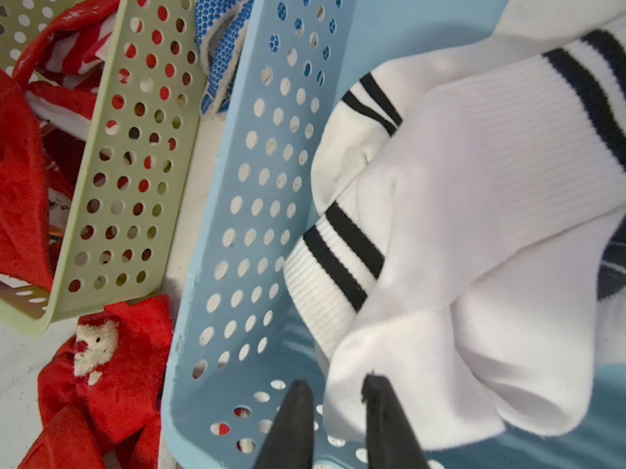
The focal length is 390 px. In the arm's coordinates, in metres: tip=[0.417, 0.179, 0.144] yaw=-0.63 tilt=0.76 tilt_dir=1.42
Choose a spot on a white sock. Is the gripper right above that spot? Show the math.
White sock: at (446, 366)
Where the gripper would land: (399, 349)
Gap right in the picture ≈ 0.018 m
Gap up in the picture ≈ -0.003 m
Picture right, in the arm's axes = (cos(yaw), sin(yaw)) = (cos(-0.63), sin(-0.63)) = (0.808, -0.589)
Picture up, in the arm's axes = (-sin(yaw), cos(yaw)) = (0.589, 0.808)
Move = gap right × picture right + gap up × picture up = 0.018 × (0.808, -0.589) + (-0.003) × (0.589, 0.808) = (0.013, -0.013) m
Target = tip + move = (0.417, 0.179) + (0.013, -0.013) = (0.430, 0.166) m
Length of the move = √(0.013² + (-0.013)²) = 0.018 m
Lined up (within 0.02 m)? 0.018 < 0.02, so yes
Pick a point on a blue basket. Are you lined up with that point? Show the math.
Blue basket: at (245, 177)
Where the gripper would land: (399, 349)
Gap right in the picture ≈ -0.071 m
Gap up in the picture ≈ 0.068 m
Picture right, in the arm's axes = (cos(yaw), sin(yaw)) = (cos(-0.63), sin(-0.63)) = (0.808, -0.589)
Picture up, in the arm's axes = (-sin(yaw), cos(yaw)) = (0.589, 0.808)
Move = gap right × picture right + gap up × picture up = -0.071 × (0.808, -0.589) + 0.068 × (0.589, 0.808) = (-0.017, 0.097) m
Target = tip + move = (0.417, 0.179) + (-0.017, 0.097) = (0.400, 0.276) m
Length of the move = √((-0.017)² + 0.097²) = 0.098 m
Lined up (within 0.02 m)? 0.098 ≥ 0.02, so no
